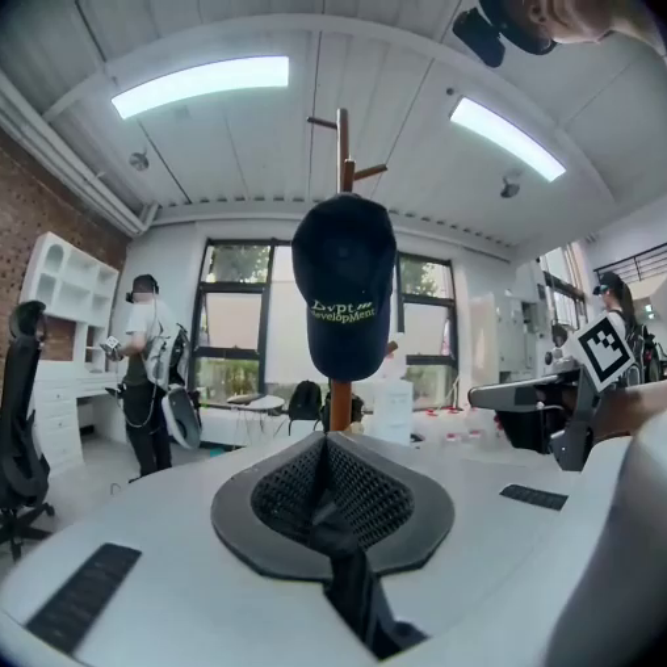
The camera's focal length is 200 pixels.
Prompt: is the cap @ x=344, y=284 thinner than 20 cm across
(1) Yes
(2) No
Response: (1)

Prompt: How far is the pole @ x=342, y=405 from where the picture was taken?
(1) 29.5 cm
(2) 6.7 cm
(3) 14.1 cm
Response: (1)

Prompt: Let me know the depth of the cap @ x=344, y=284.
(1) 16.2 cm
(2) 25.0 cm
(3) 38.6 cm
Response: (2)

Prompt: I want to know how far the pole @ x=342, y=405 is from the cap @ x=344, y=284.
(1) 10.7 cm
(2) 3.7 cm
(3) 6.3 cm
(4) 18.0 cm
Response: (4)

